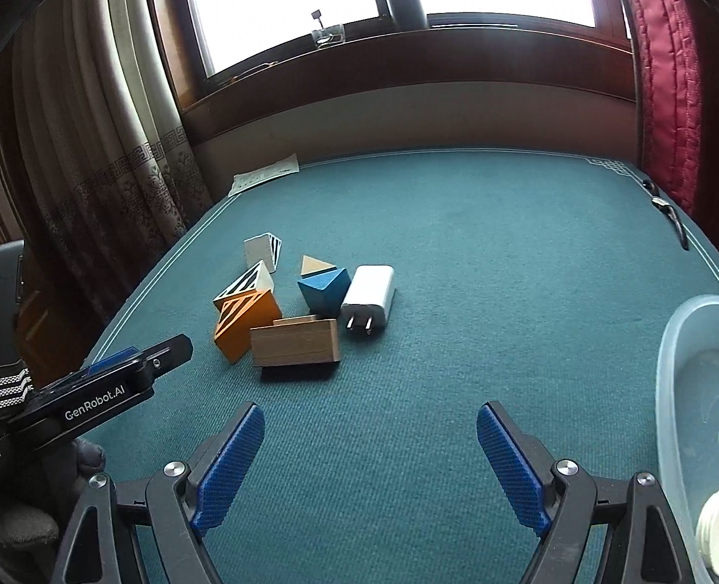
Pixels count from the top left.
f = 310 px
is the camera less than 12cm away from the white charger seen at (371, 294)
nope

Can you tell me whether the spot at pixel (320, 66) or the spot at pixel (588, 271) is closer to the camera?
the spot at pixel (588, 271)

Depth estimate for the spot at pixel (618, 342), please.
15.0cm

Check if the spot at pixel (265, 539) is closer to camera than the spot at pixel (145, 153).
yep

